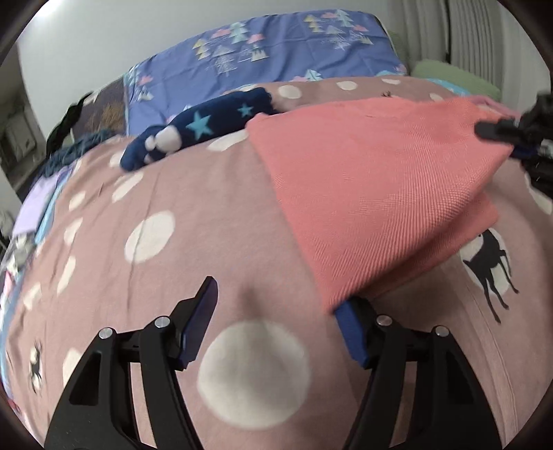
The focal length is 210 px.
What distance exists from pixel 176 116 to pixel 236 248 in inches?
14.43

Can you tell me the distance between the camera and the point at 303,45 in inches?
29.84

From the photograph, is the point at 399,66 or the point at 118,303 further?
the point at 399,66

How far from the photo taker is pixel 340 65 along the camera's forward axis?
78.1 cm

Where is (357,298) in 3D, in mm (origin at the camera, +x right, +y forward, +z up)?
(41, 93, -35)

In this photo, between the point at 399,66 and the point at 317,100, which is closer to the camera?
the point at 317,100

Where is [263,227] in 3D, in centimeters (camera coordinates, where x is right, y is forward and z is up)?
(-0.8, 17.6, -0.2)

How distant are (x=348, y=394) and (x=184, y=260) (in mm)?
159

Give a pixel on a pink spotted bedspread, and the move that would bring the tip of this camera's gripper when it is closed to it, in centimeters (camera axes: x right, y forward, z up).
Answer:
(194, 193), offset (-9.3, 10.5, 7.2)

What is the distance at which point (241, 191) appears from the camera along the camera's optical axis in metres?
0.215

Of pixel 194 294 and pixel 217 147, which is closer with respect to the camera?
pixel 194 294

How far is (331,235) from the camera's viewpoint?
121 mm

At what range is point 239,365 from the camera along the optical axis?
0.106m

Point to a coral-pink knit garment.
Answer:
(380, 180)

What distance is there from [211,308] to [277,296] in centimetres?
4.7

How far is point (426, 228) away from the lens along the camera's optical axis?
9.1 cm

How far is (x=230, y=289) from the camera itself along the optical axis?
0.473 ft

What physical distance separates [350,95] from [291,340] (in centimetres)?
64.9

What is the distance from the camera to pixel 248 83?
0.811 m

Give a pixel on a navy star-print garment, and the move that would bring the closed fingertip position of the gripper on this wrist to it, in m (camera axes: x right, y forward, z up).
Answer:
[196, 127], offset (-0.151, 0.237, 0.226)
